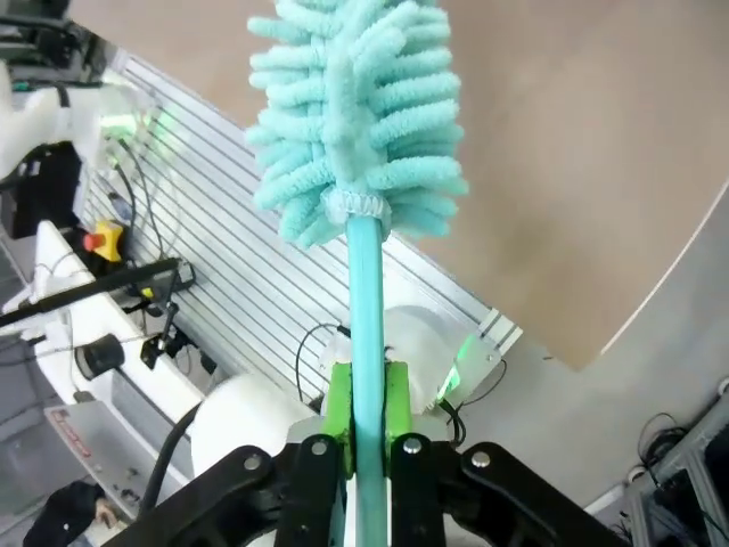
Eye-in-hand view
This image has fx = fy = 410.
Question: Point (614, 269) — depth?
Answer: Around 39.5 cm.

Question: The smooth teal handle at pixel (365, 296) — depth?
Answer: Around 11.9 cm.

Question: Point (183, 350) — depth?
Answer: Around 83.0 cm.

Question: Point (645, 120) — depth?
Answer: Around 34.2 cm.

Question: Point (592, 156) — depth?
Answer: Around 37.6 cm.

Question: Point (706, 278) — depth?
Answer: Around 104.1 cm.

